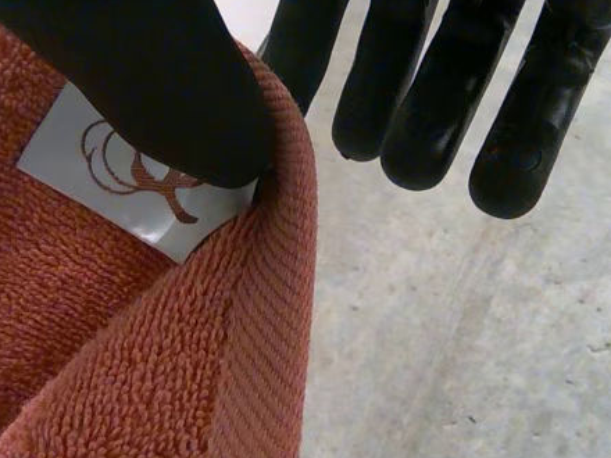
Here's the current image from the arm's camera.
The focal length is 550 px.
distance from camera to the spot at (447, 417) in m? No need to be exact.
0.69

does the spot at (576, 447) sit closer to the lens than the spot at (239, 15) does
yes

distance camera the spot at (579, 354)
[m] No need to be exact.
0.64

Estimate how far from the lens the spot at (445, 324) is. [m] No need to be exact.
0.73

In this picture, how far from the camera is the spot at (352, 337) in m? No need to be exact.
0.78

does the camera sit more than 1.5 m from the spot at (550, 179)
no

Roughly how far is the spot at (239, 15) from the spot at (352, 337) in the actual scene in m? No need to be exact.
0.68

